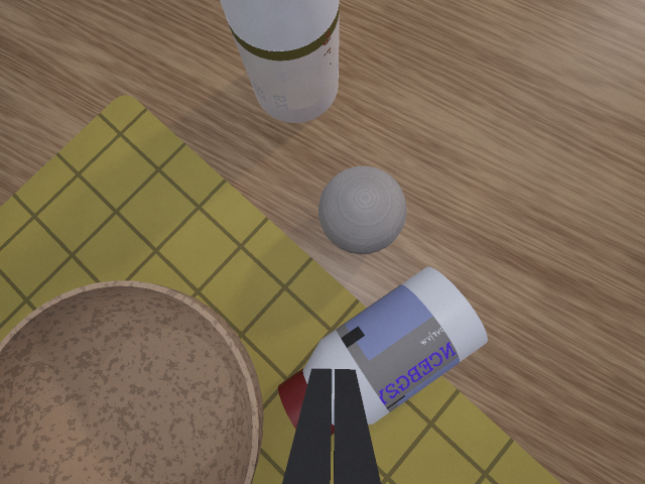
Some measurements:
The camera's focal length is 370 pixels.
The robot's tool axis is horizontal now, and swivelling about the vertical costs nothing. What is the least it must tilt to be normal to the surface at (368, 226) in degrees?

Approx. 55 degrees.

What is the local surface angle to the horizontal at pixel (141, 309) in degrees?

Approx. 54 degrees.

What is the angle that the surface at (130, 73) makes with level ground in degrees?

Approx. 0 degrees.

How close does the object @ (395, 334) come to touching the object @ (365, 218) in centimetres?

Approx. 1.8 cm.

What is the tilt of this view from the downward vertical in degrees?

Approx. 10 degrees.

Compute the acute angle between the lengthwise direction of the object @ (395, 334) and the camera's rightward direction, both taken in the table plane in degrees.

Approx. 34 degrees.

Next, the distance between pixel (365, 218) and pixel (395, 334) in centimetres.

Approx. 5.0 cm.

